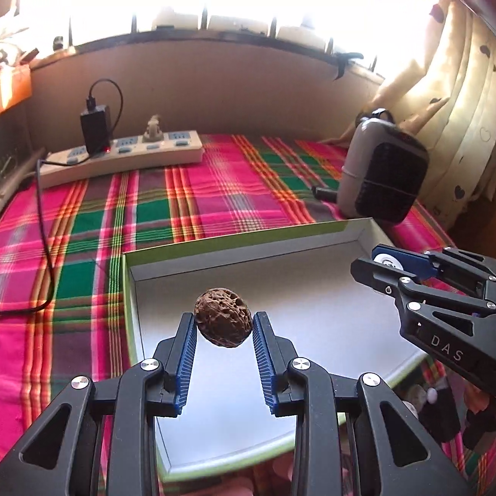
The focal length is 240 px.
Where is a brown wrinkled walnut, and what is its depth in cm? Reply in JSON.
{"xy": [223, 317], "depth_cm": 10.0}
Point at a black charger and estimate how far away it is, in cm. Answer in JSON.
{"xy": [95, 129], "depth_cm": 25.1}
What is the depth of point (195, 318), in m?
0.11
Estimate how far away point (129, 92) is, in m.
0.35
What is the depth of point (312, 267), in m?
0.20
